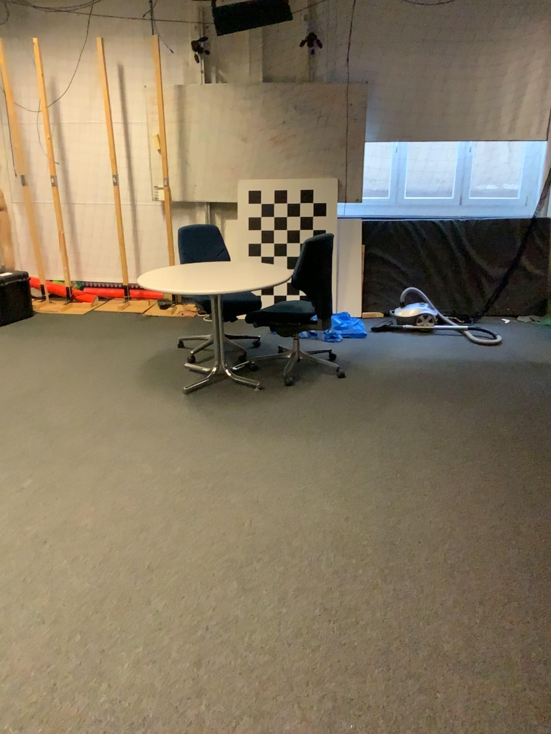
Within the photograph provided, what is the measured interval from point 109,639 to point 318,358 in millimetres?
2884

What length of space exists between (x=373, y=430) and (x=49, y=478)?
5.61 feet

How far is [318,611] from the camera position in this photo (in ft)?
6.80

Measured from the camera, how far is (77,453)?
3.17 m

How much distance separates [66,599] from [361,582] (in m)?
1.04

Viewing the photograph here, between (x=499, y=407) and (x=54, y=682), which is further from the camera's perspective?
(x=499, y=407)

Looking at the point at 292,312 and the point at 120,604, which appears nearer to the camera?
the point at 120,604

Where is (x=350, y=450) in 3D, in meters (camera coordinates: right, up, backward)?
(0.40, -0.48, -3.19)

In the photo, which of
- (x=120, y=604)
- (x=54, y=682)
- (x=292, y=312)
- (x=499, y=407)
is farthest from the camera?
(x=292, y=312)

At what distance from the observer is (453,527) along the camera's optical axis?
8.28ft

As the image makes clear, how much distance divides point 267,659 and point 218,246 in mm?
3407

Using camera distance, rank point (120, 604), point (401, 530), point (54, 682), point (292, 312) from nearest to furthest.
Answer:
point (54, 682), point (120, 604), point (401, 530), point (292, 312)

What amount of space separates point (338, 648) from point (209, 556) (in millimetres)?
649

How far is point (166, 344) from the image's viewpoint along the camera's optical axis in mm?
4898

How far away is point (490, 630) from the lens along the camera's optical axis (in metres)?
1.99

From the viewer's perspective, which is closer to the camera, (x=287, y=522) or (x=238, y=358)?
(x=287, y=522)

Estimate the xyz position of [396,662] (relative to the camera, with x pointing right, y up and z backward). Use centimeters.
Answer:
(37, -93, -187)

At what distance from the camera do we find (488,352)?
15.3 feet

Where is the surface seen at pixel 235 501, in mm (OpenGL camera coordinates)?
(-174, -638, -2730)

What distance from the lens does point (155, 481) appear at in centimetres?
289

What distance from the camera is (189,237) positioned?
15.5ft

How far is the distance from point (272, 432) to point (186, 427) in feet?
1.62

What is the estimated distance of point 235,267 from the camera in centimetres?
409
